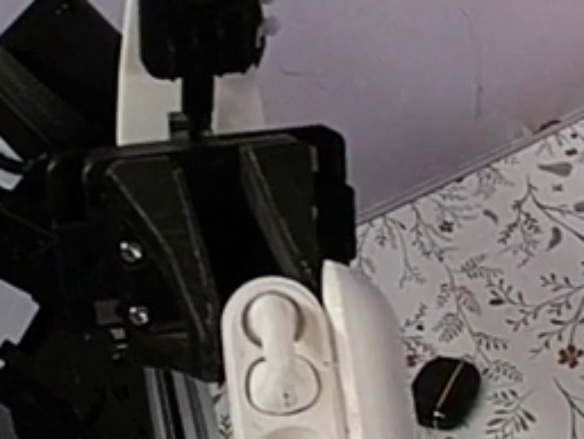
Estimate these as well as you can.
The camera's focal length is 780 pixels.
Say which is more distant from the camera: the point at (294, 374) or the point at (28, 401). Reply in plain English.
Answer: The more distant is the point at (28, 401).
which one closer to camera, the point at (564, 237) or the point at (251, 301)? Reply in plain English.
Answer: Should be the point at (251, 301).
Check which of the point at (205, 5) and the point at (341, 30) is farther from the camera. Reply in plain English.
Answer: the point at (341, 30)
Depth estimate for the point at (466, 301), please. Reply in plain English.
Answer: Close to 58.0 cm.
